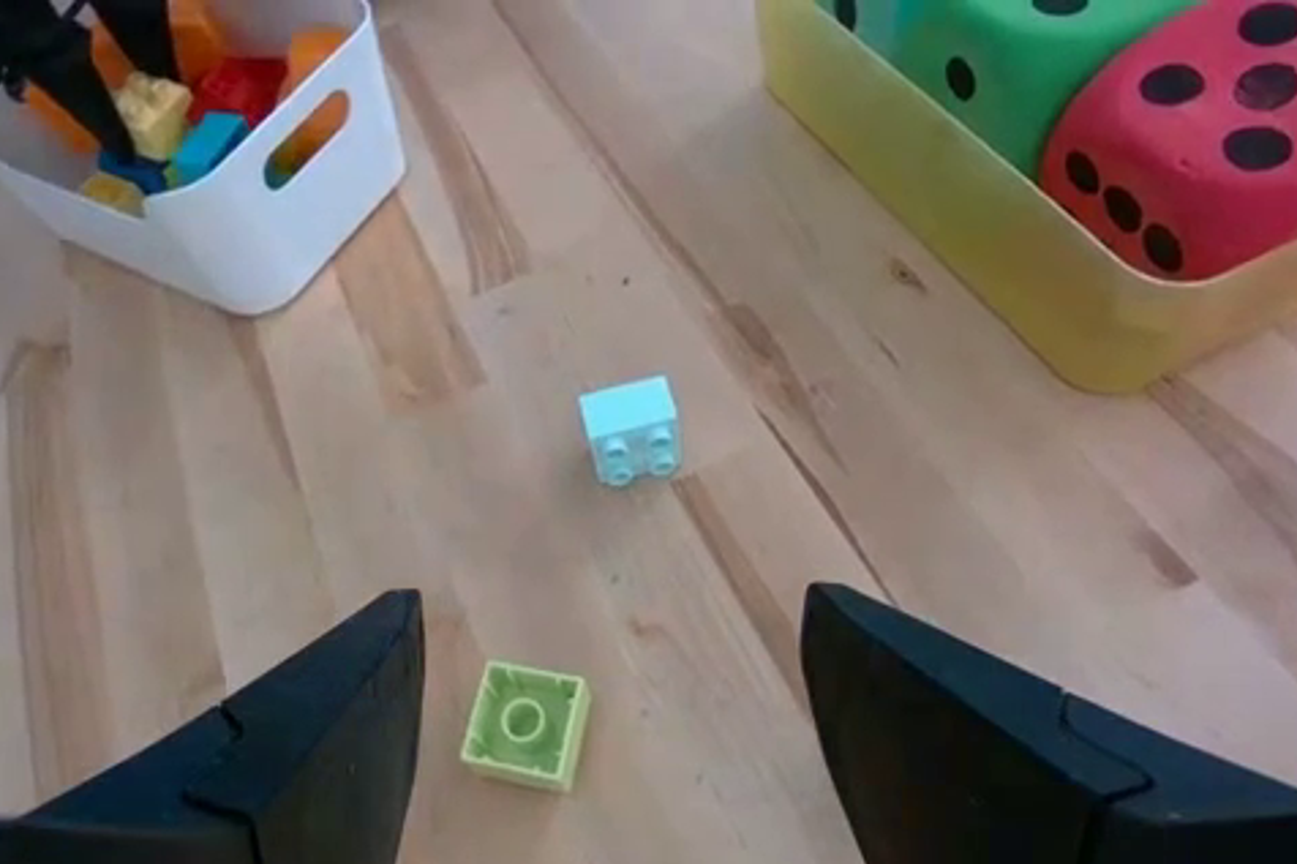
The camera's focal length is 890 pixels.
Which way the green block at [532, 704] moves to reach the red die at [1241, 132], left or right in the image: right.
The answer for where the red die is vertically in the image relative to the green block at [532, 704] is up.
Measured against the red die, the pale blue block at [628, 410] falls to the left in the image.
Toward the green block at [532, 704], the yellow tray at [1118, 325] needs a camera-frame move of 19 cm to the left, 12 cm down and 1 cm back.
